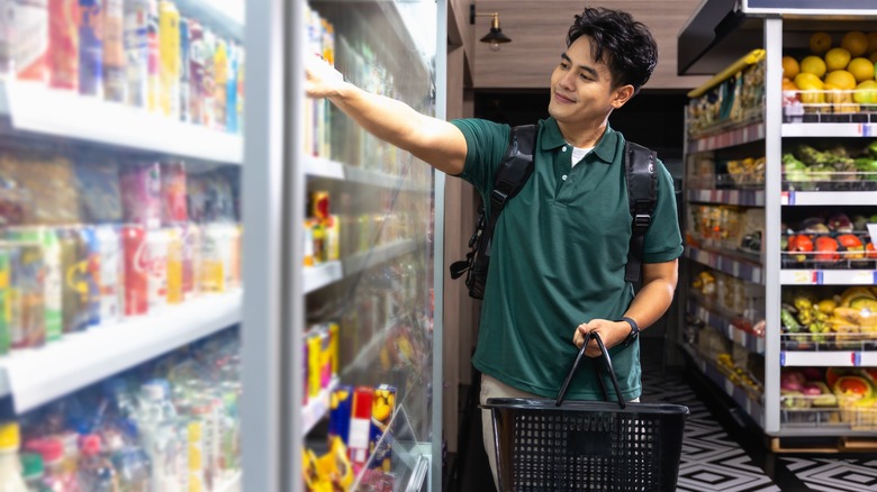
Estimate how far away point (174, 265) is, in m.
1.37
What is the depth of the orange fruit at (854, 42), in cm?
530.9
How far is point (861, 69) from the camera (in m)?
5.16
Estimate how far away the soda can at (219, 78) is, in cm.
153.9
